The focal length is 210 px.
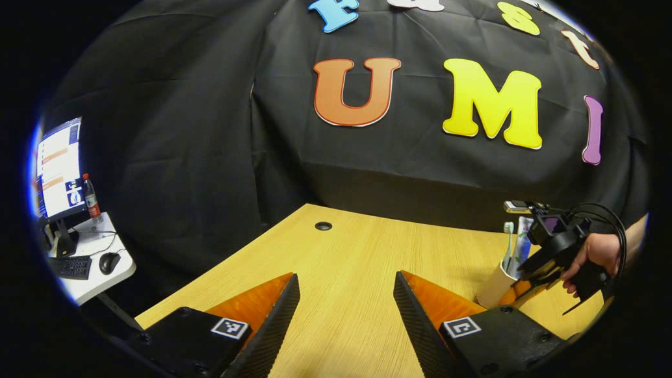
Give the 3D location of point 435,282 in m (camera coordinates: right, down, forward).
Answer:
(0.202, 0.222, 0.348)

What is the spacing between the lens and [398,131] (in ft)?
1.90

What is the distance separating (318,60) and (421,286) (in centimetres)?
79.0

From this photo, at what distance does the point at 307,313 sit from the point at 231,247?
553mm

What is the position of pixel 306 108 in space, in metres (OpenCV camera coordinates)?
(-0.107, -0.318, 0.661)

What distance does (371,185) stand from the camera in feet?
2.14

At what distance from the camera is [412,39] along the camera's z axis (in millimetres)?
475

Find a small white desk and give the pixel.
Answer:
[95, 272]

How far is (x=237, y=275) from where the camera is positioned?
1.108ft

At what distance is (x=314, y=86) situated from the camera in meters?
0.64

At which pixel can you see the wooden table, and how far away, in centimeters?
(352, 258), 43.7 centimeters

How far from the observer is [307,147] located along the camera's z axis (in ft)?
2.28

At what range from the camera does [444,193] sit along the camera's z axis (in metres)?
0.57

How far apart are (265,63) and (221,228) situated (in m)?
0.72

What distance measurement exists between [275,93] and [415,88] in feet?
1.57

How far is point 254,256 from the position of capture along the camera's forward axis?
40.4cm

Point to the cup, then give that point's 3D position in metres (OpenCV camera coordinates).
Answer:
[494, 286], at (0.266, 0.191, 0.235)

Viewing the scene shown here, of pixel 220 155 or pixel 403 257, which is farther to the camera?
pixel 220 155

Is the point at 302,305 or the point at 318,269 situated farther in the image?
the point at 318,269

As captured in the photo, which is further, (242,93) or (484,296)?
(242,93)
